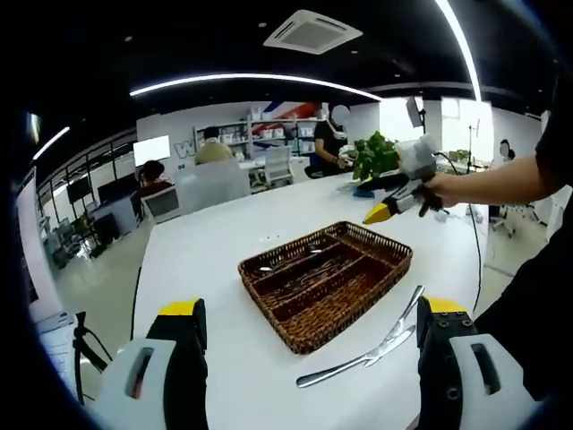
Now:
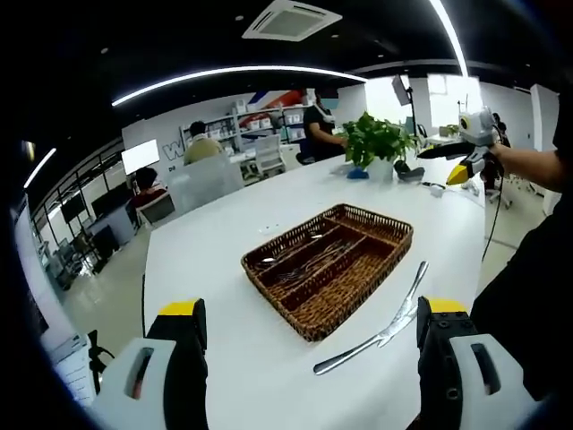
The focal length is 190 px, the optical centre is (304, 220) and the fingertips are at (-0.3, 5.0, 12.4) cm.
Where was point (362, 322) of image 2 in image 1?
[351, 340]
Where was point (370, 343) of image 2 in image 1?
[357, 362]
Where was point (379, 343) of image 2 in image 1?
[365, 363]
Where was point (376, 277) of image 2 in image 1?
[370, 297]
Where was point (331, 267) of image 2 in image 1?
[327, 283]
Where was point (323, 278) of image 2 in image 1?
[317, 293]
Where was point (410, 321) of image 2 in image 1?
[401, 342]
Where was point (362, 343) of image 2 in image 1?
[348, 361]
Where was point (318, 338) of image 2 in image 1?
[305, 351]
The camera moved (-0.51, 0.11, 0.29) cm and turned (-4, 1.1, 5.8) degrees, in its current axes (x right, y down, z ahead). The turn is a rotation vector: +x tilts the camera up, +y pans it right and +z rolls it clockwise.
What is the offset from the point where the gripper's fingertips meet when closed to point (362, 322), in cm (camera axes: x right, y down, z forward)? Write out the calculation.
Same point in image 1: (351, 340)
Lens distortion: too large to triangulate
Estimated depth ≈ 27.7 cm
Right of the camera ≈ 9.8 cm
Down from the camera ≈ 17.2 cm
Offset = (right, down, depth) - fingertips = (9.8, 17.2, 27.7) - (-0.3, 5.0, 12.4) = (10.1, 12.2, 15.3) cm
If I closed now, would that point be between the fingertips? no
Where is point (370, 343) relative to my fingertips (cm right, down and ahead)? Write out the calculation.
Same point in image 1: (357, 362)
Lens distortion: too large to triangulate
Estimated depth ≈ 23.8 cm
Right of the camera ≈ 10.4 cm
Down from the camera ≈ 19.2 cm
Offset = (right, down, depth) - fingertips = (10.4, 19.2, 23.8) - (-0.3, 5.0, 12.4) = (10.7, 14.2, 11.4) cm
If I closed now, would that point be between the fingertips? no
